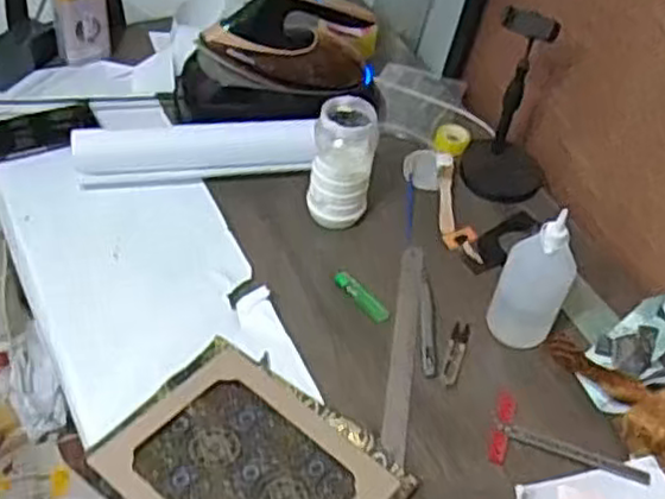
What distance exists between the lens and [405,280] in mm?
1047

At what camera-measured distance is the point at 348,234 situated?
1.119 metres

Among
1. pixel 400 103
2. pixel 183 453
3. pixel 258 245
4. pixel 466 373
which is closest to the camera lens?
pixel 183 453

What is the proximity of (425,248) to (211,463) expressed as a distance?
0.404 m

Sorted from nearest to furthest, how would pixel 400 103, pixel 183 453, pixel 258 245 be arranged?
1. pixel 183 453
2. pixel 258 245
3. pixel 400 103

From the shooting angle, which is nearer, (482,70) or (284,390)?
(284,390)

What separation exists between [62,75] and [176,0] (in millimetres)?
269

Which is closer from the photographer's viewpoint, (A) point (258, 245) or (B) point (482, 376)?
(B) point (482, 376)

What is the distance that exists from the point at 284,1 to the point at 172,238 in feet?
1.156

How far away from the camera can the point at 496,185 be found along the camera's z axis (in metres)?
1.170

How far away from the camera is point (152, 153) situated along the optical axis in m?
1.146

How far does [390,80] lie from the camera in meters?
1.323

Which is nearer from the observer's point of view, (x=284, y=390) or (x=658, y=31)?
(x=284, y=390)

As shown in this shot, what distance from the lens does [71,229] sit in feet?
3.465

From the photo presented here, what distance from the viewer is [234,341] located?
95.3 cm

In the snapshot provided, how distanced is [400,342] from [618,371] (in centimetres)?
25.8

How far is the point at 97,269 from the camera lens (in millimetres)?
1014

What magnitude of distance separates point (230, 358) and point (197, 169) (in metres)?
0.324

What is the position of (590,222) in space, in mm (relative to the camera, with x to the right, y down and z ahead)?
(367, -38, 1170)

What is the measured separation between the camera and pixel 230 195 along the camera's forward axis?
112.6 cm

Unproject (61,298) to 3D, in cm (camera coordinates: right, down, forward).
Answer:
(-32.1, 5.8, 97.8)

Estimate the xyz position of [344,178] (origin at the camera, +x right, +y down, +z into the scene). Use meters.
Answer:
(0.016, -0.090, 1.047)

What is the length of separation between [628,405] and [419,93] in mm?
602
